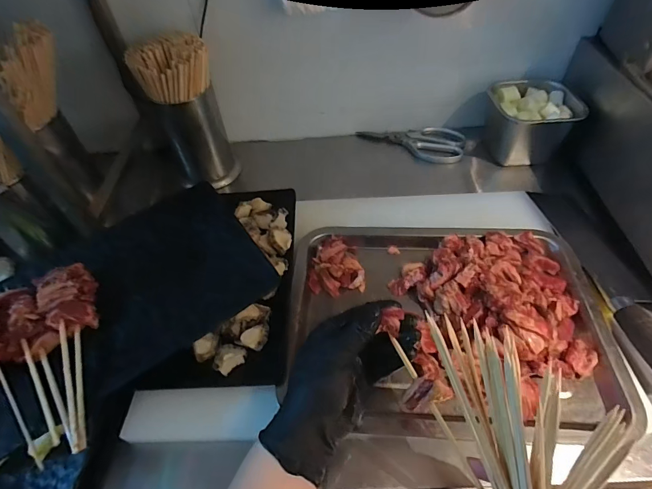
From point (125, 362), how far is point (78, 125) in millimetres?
421

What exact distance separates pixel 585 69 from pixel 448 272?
18.10 inches

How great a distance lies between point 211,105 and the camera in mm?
582

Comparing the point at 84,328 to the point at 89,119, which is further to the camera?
the point at 89,119

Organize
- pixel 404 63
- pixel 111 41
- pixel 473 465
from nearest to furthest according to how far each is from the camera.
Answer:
1. pixel 473 465
2. pixel 111 41
3. pixel 404 63

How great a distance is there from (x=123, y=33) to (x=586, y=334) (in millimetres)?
748

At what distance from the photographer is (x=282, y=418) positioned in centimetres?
31.3

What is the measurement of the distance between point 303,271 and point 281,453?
220 millimetres

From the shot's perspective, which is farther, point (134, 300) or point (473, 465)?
point (134, 300)

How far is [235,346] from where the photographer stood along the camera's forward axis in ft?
1.343

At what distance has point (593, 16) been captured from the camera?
576mm

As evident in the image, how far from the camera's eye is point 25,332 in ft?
1.200

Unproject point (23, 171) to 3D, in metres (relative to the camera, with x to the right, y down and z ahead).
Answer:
(-0.359, -0.086, 0.437)

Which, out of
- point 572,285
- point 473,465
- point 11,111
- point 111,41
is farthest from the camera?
point 111,41

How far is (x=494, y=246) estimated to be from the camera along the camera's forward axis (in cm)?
47.6

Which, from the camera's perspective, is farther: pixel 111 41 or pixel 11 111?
pixel 111 41

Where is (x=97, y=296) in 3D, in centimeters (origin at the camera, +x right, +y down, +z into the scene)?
(-25.5, 5.8, 41.0)

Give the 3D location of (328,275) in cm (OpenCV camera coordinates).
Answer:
(0.3, 4.0, 47.1)

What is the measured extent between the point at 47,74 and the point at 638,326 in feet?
2.537

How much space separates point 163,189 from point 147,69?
248 mm

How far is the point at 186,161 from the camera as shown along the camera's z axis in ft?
2.041

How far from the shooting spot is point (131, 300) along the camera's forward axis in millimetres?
409

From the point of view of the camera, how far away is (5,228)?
1.564 feet
